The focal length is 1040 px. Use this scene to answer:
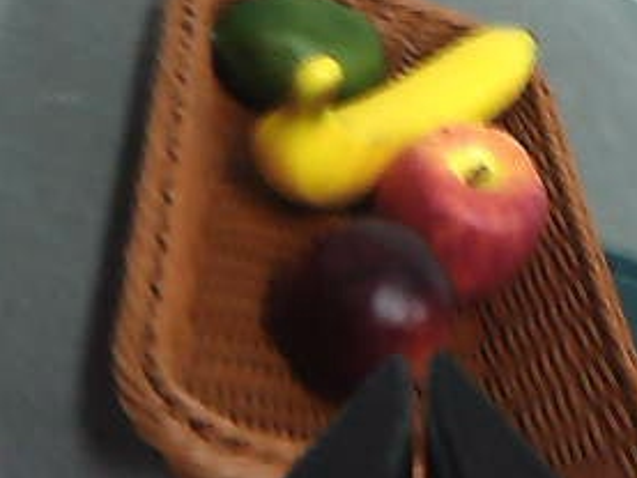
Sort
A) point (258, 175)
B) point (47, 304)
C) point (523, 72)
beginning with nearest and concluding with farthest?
point (47, 304)
point (258, 175)
point (523, 72)

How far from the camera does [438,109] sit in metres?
0.451

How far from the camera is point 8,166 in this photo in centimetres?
41.3

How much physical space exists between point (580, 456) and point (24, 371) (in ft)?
0.640

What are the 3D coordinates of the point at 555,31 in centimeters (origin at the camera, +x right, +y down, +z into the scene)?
(16.6, -14.6, 71.2)

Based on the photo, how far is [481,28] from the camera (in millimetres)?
507

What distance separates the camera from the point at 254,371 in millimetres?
385

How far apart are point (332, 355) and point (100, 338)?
81mm

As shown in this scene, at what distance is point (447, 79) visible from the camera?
465mm

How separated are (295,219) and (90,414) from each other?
128mm

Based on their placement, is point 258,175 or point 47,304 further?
point 258,175

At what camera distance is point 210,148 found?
0.449 metres

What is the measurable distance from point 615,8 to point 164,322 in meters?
0.590

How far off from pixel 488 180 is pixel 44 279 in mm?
169

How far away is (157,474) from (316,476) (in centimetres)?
26.7

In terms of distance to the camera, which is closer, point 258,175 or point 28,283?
point 28,283

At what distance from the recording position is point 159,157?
35.9 cm

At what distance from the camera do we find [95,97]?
459 mm

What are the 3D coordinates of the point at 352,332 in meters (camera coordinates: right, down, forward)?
(0.012, 0.031, 0.358)

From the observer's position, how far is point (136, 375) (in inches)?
11.67

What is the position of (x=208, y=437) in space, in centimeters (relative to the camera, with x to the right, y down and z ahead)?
(-2.9, 5.3, 29.4)

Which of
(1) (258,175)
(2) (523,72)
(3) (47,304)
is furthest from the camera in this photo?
(2) (523,72)
